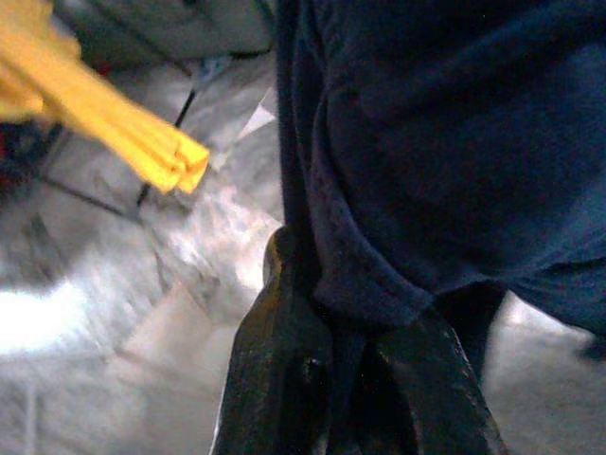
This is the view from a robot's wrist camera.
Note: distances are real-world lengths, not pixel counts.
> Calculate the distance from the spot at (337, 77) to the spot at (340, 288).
0.033 meters
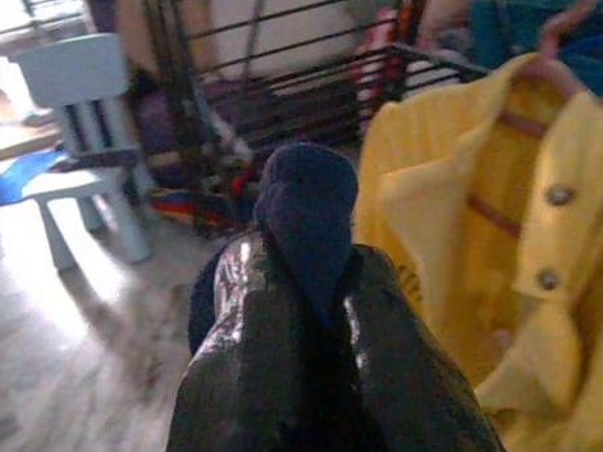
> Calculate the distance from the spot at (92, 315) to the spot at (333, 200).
1.356 meters
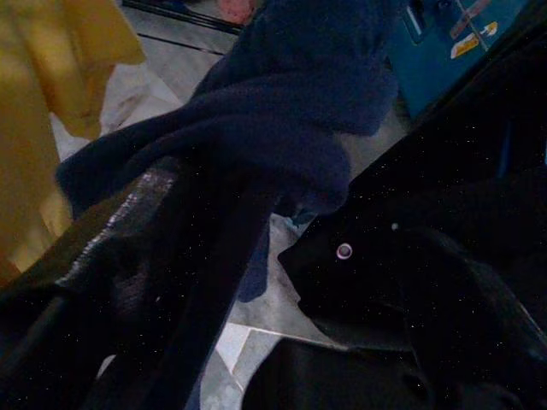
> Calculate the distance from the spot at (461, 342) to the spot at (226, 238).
0.055 meters
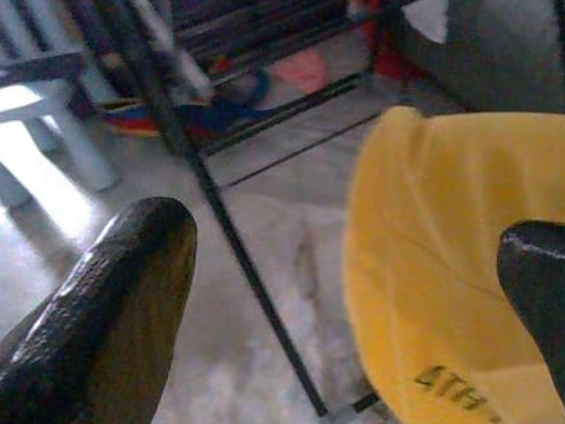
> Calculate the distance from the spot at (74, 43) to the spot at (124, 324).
1.324 meters
